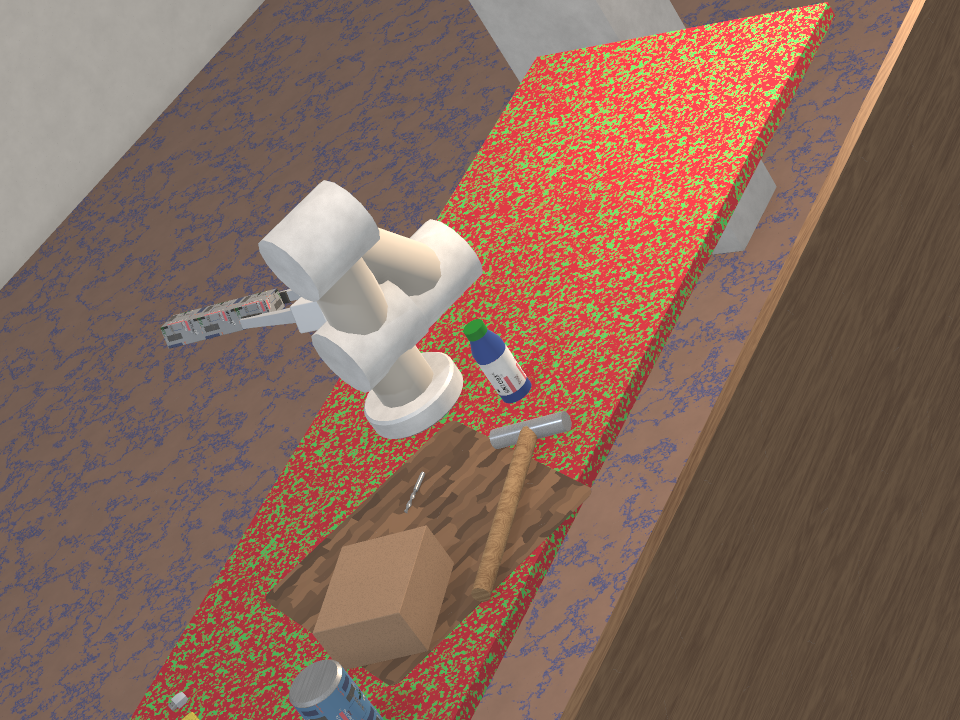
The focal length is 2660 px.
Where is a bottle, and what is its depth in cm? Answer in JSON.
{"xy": [497, 362], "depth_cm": 354.8}
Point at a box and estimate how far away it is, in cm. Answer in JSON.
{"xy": [218, 318], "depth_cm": 393.0}
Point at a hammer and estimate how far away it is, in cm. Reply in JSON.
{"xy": [512, 490], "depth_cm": 339.6}
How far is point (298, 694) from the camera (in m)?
3.15
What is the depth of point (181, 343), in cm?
396.8
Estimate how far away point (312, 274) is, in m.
3.44
